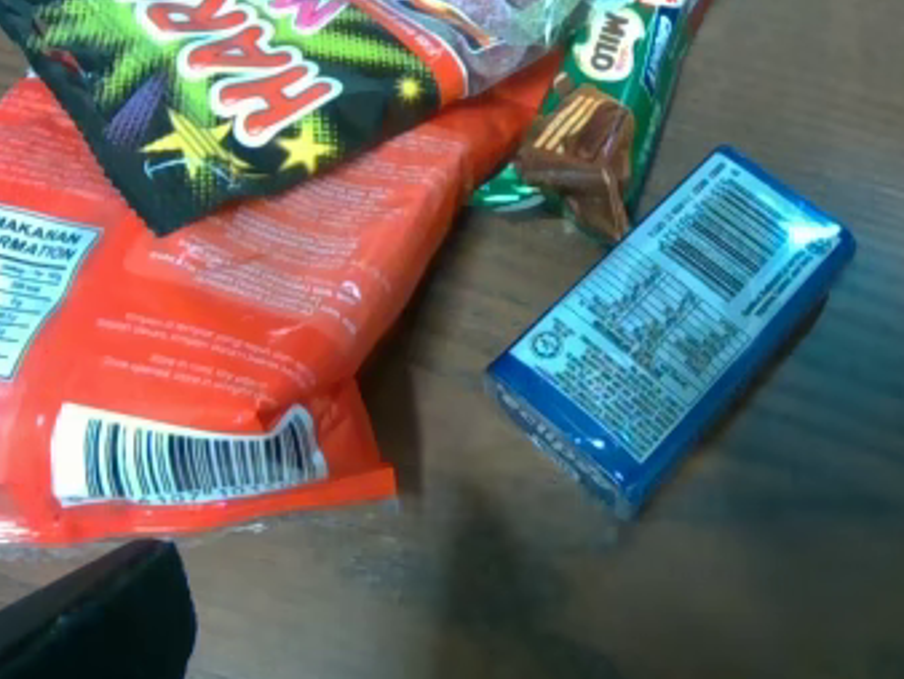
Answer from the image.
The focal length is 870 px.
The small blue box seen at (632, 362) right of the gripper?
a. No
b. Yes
b.
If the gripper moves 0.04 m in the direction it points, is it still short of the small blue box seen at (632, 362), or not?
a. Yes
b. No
a.
